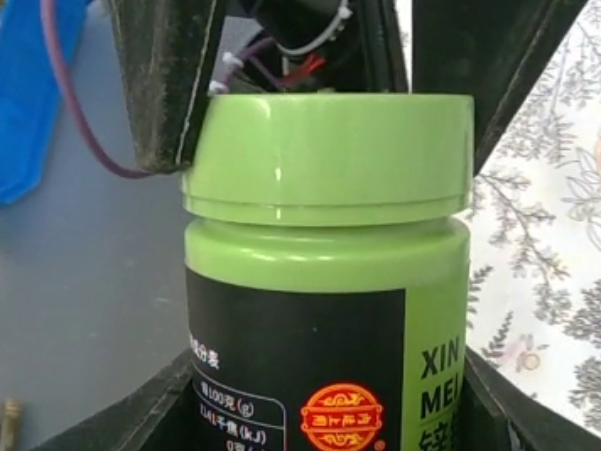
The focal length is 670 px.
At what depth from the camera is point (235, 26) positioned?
2.004ft

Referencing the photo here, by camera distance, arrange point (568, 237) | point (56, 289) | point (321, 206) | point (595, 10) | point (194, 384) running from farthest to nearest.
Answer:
point (56, 289) → point (595, 10) → point (568, 237) → point (194, 384) → point (321, 206)

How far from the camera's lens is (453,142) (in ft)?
0.319

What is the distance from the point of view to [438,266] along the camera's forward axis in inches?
3.85

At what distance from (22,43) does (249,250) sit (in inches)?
29.53

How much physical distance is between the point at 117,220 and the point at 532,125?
37.0 cm

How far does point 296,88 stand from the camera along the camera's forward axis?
51.0cm

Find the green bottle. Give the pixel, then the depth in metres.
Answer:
(321, 416), 0.097 metres

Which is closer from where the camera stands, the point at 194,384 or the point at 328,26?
the point at 194,384

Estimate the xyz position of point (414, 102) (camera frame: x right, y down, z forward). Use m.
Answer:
(0.016, -0.017, 0.091)

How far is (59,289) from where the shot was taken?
0.603 meters

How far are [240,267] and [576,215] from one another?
10.50 inches

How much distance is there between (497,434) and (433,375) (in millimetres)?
13

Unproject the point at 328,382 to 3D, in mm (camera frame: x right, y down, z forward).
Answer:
(4, 23, 96)

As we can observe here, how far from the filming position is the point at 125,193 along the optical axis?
601 millimetres

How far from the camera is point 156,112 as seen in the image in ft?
0.313

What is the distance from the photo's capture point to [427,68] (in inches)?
4.92

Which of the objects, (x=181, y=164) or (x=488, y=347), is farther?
(x=488, y=347)
